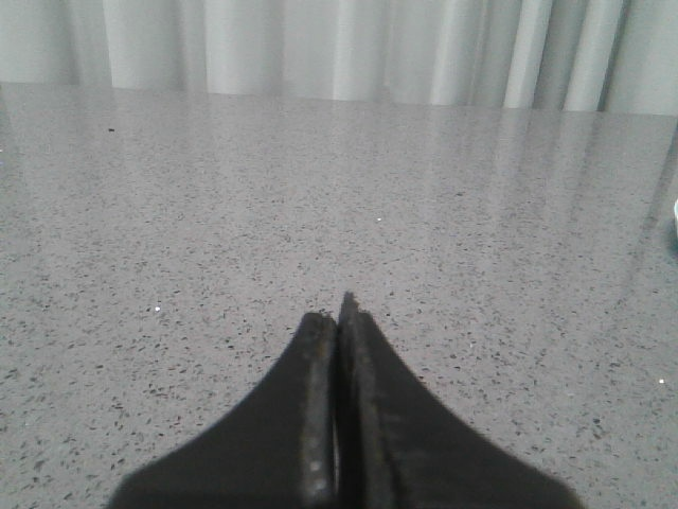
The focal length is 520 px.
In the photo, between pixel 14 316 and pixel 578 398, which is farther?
pixel 14 316

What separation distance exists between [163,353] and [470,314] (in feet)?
0.485

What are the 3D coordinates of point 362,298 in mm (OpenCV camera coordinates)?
(12, 35, 272)

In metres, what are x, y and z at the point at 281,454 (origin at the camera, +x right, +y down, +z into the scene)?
(-0.007, 0.027, 0.064)

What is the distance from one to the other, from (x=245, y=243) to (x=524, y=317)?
0.167 meters

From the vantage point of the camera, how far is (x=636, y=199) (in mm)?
419

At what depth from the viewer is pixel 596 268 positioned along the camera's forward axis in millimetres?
313

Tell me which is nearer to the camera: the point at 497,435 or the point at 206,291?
the point at 497,435

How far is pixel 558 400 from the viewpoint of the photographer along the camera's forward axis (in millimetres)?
212

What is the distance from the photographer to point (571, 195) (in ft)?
1.389

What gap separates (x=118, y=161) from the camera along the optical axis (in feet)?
1.476

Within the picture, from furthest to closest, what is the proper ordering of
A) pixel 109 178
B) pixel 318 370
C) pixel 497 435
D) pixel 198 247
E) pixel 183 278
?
pixel 109 178 > pixel 198 247 > pixel 183 278 > pixel 497 435 > pixel 318 370

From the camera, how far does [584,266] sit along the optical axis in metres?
0.315

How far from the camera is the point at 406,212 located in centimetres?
37.8

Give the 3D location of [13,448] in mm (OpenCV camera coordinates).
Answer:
(-112, 74, 179)

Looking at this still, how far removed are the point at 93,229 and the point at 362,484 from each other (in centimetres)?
30.3

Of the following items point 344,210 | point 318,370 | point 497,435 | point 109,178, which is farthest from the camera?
point 109,178

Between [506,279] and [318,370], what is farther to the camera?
[506,279]

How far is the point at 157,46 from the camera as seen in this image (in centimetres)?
70.8

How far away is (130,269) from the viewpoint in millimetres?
288

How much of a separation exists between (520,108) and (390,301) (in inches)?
21.36

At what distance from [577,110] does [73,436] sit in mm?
726

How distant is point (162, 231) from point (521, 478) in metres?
0.304
